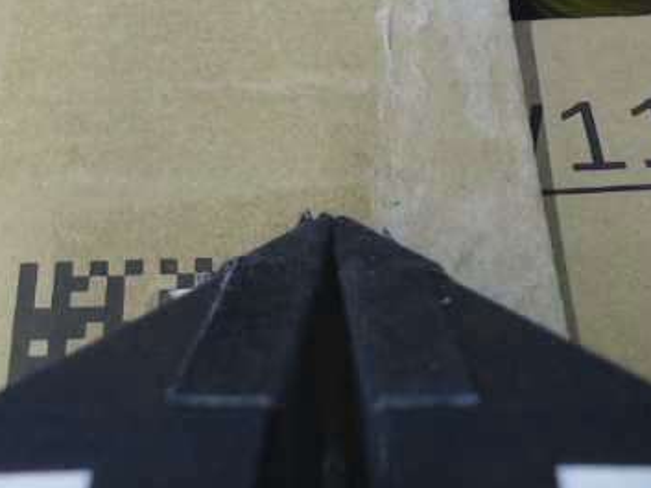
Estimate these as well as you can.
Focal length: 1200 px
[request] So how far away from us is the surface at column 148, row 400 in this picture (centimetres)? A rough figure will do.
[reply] 10 centimetres.
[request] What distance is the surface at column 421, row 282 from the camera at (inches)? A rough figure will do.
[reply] 5 inches.
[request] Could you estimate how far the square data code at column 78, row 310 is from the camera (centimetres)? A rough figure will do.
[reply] 15 centimetres.
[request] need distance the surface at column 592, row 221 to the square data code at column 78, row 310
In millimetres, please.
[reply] 66 millimetres.
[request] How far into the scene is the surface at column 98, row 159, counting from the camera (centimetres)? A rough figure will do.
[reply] 16 centimetres.
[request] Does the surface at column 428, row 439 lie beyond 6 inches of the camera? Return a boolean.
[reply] False
